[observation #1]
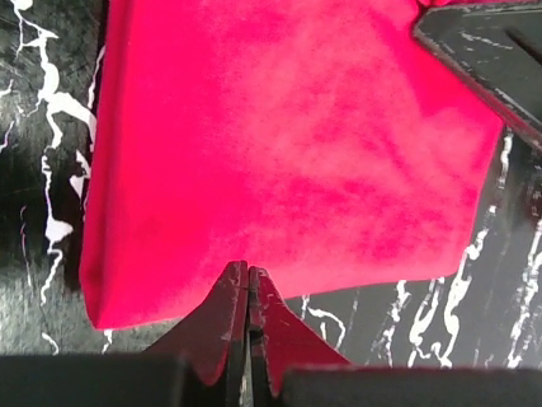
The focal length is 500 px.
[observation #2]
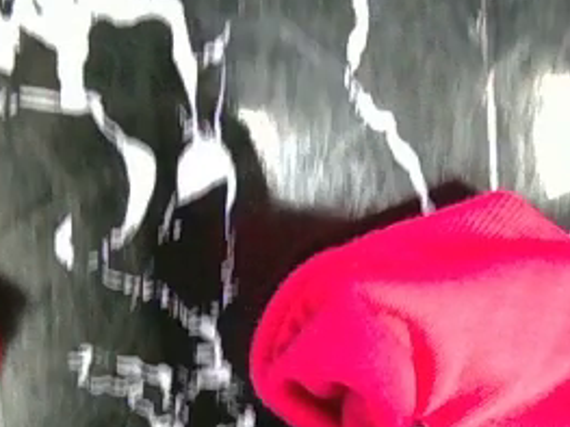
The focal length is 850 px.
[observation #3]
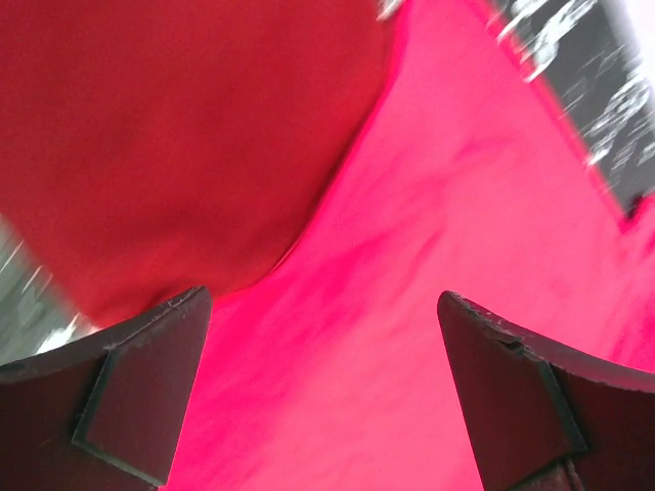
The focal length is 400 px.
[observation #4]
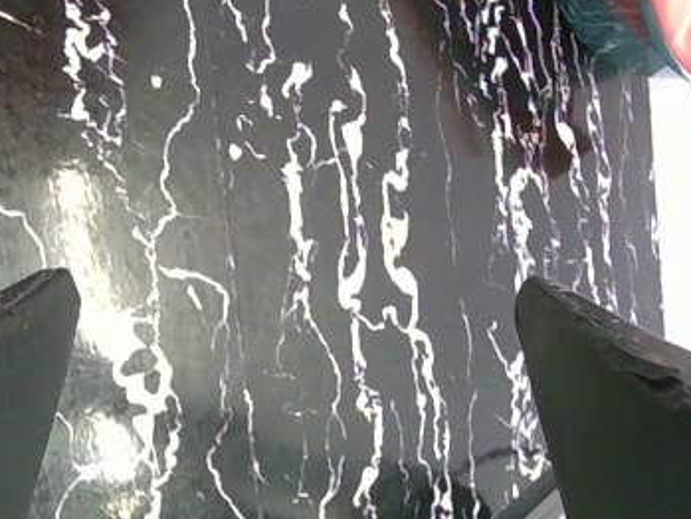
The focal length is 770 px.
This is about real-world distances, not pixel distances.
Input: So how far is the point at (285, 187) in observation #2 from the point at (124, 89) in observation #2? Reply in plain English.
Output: Just about 1.1in.
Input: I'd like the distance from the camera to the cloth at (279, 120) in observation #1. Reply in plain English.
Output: 7.2in, roughly.
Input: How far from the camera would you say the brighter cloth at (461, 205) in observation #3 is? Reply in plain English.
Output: The depth is 13.3in.
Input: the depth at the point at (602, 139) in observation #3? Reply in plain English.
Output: That's 16.4in.
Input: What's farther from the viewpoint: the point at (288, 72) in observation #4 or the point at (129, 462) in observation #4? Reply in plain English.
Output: I'd go with the point at (288, 72) in observation #4.
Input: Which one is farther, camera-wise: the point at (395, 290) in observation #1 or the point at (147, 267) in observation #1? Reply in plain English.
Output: Probably the point at (395, 290) in observation #1.
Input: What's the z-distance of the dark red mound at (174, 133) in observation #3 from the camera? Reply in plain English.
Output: About 7.9in from the camera.
